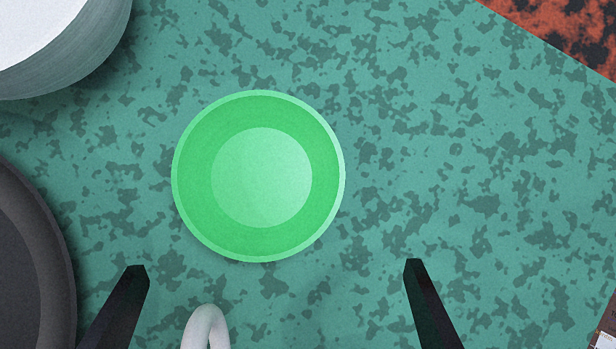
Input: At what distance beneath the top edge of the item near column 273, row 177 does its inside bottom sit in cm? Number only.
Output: 1.6
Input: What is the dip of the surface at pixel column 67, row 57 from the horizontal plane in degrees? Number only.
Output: 86
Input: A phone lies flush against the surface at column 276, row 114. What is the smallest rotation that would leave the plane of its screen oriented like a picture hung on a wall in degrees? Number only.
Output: 42
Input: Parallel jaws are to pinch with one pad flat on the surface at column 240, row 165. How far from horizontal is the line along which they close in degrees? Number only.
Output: 90
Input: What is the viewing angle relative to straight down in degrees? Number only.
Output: 7
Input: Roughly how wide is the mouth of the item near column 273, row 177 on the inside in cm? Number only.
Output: 8.8
